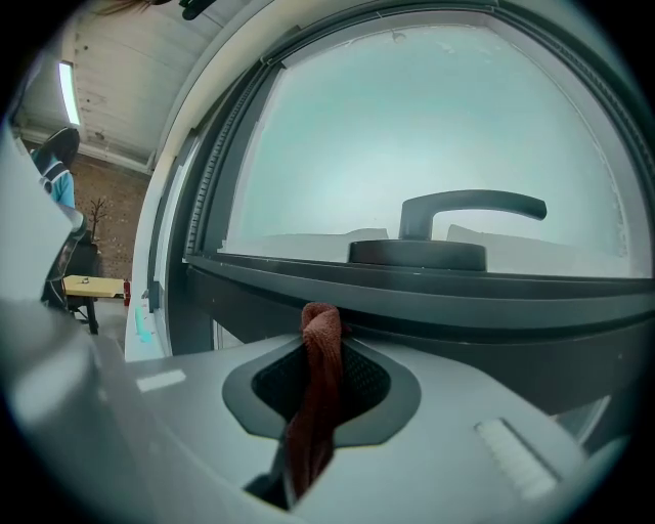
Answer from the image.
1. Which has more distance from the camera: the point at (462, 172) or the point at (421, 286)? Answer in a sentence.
The point at (462, 172) is further away.
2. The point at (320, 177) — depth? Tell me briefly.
214 mm.
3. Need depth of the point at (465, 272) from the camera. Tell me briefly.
Roughly 87 mm.
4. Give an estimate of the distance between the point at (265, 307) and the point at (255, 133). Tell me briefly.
approx 476 mm
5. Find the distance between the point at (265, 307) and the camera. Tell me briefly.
About 142 mm from the camera.
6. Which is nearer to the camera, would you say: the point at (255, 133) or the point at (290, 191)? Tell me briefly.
The point at (290, 191), it seems.
